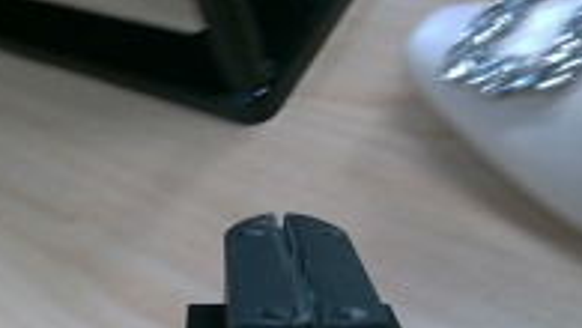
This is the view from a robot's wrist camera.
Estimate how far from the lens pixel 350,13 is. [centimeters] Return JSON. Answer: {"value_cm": 27.5}
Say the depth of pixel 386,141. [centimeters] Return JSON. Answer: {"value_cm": 23.2}
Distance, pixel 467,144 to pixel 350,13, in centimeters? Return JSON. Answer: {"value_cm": 8.2}
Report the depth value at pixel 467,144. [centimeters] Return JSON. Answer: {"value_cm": 22.4}
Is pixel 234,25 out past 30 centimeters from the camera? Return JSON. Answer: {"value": false}
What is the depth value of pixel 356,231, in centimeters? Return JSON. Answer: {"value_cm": 21.2}
